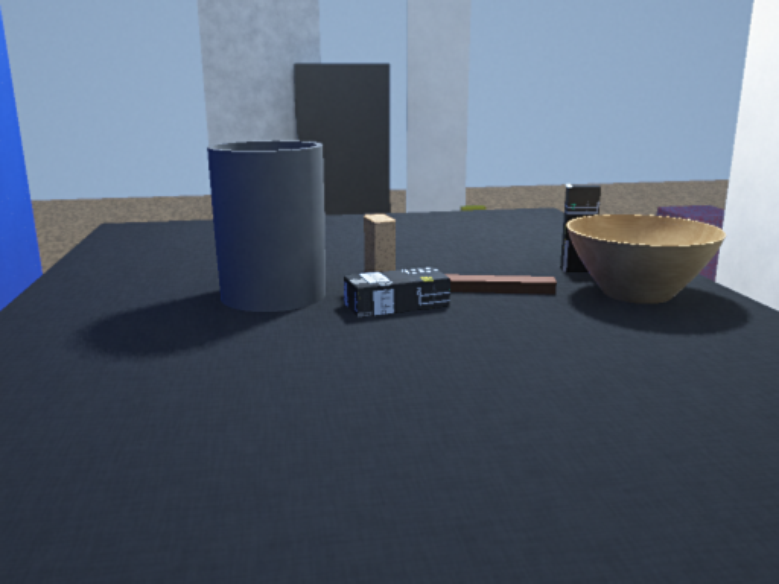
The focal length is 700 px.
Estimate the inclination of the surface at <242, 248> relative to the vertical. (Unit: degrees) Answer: 1 deg
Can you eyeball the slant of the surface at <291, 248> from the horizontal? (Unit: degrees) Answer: 89 deg
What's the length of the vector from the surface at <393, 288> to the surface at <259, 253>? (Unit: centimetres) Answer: 11.2 cm
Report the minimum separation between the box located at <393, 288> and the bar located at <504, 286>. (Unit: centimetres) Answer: 0.8 cm
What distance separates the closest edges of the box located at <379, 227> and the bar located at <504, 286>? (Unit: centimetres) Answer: 2.5 cm
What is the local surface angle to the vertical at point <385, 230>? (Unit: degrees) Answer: 1 deg
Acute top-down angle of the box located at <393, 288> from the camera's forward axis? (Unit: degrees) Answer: 70 deg
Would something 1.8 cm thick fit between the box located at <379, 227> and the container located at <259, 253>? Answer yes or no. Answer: yes
